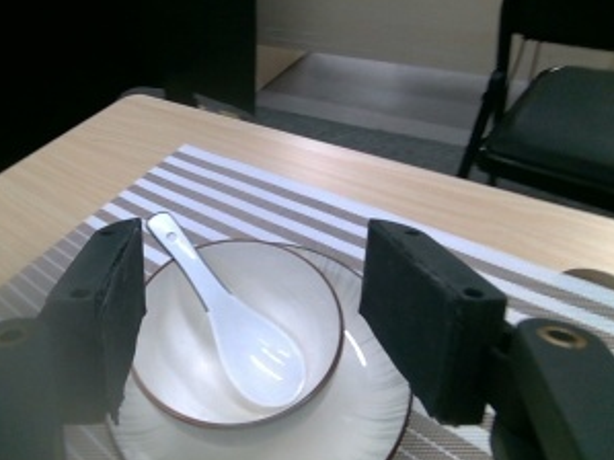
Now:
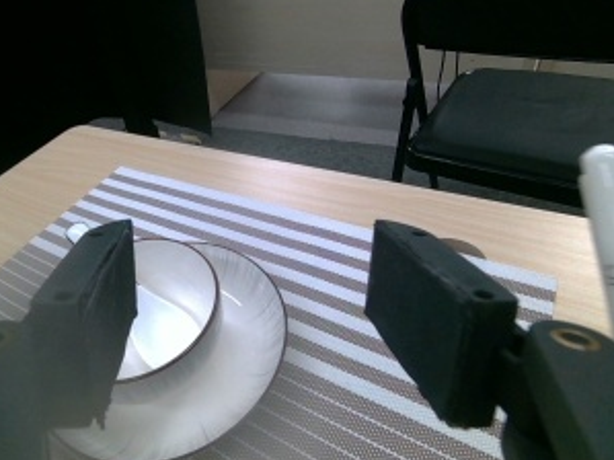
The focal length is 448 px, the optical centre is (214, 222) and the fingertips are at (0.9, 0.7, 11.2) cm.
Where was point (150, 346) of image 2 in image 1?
[245, 374]
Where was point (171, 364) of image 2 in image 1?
[291, 412]
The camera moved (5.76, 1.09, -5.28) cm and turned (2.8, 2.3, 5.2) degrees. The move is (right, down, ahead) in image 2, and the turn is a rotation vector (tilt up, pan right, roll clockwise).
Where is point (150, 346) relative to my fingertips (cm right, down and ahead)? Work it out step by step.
Same point in image 1: (245, 374)
Lens distortion: small
Corrected for the turn = (245, 374) rotated by (-2.8, -2.3, -5.2) degrees = (242, 396)
Disparity in x = 242 − 150 = 92 px
Pixels from centre = 242 − 214 = 28 px
Depth = (focal length × move right − pixels from centre × move ahead) ÷ disparity = (448 × 5.76 − 28 × (-5.28)) ÷ 92 = (2580.48 − (-147.84)) ÷ 92 = 2728.32 ÷ 92 = 29.7 cm
Right of the camera = (x − centre x) × depth ÷ focal length = (150 − 214) × 29.7 ÷ 448 = -4.2 cm
Down from the camera = (y − centre y) × depth ÷ focal length = (346 − 222) × 29.7 ÷ 448 = 8.2 cm
From the fingertips = (right, down, depth) − fingertips = (-4.2, 8.2, 29.7) − (0.9, 0.7, 11.2) = (-5.1, 7.5, 18.5) cm
Between the fingers? no
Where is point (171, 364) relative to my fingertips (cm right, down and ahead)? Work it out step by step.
Same point in image 1: (291, 412)
Lens distortion: small
Corrected for the turn = (291, 412) rotated by (-2.8, -2.3, -5.2) degrees = (292, 430)
Disparity in x = 292 − 171 = 121 px
Pixels from centre = 292 − 214 = 78 px
Depth = (focal length × move right − pixels from centre × move ahead) ÷ disparity = (448 × 5.76 − 78 × (-5.28)) ÷ 121 = (2580.48 − (-411.84)) ÷ 121 = 2992.32 ÷ 121 = 24.7 cm
Right of the camera = (x − centre x) × depth ÷ focal length = (171 − 214) × 24.7 ÷ 448 = -2.4 cm
Down from the camera = (y − centre y) × depth ÷ focal length = (364 − 222) × 24.7 ÷ 448 = 7.8 cm
From the fingertips = (right, down, depth) − fingertips = (-2.4, 7.8, 24.7) − (0.9, 0.7, 11.2) = (-3.3, 7.1, 13.5) cm
Between the fingers? no
